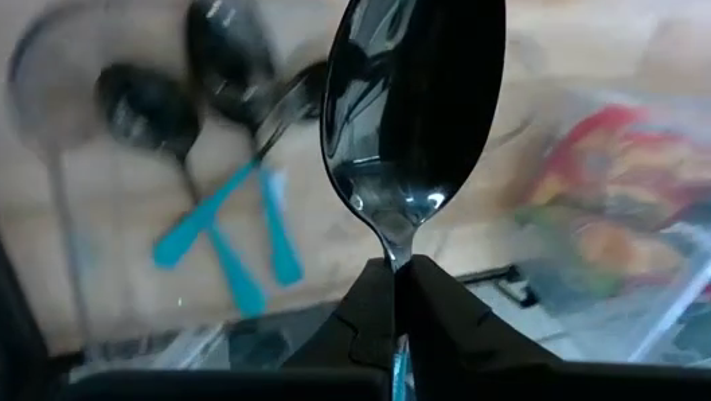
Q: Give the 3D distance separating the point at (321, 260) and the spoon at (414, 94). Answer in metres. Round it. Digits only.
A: 0.23
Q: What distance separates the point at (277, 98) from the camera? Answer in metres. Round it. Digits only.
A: 0.24
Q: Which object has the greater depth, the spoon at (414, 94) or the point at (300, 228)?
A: point at (300, 228)
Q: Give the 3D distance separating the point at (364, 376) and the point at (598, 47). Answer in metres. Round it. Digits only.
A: 0.33
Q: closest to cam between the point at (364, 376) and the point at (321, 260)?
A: point at (364, 376)
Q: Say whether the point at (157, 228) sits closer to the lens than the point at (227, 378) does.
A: Nope
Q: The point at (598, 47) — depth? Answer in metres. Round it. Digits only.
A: 0.30
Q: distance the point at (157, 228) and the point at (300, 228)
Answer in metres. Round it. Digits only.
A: 0.09
